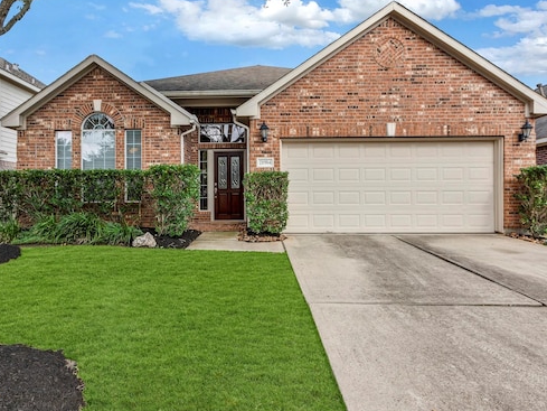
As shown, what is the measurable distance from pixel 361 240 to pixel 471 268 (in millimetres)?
2936

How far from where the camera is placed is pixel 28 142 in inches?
399

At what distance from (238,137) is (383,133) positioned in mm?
4109

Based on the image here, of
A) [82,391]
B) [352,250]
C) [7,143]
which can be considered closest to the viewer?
[82,391]

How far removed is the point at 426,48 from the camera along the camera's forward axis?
9985mm

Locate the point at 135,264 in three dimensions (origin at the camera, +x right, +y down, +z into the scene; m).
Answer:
(-2.30, 0.99, 6.24)

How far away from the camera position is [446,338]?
3671 mm

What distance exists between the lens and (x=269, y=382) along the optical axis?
271cm

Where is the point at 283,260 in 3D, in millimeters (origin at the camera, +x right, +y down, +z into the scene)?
(165, 970, 6865)

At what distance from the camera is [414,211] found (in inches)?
402

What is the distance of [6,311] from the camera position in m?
3.96

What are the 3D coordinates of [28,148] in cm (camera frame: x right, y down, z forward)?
(-687, -160, 1013)

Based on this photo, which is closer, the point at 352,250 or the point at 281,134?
the point at 352,250

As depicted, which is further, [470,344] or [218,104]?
[218,104]

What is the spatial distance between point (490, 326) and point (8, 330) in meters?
4.65

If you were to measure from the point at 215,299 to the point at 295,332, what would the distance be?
128 cm

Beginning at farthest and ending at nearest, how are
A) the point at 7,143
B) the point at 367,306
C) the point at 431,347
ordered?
the point at 7,143 > the point at 367,306 > the point at 431,347

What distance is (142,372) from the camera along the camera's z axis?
2771 millimetres

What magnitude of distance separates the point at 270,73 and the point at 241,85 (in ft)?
7.51

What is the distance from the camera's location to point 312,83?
32.2ft

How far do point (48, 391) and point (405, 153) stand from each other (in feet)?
31.2

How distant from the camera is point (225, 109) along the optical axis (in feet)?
37.3

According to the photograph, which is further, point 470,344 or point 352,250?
point 352,250
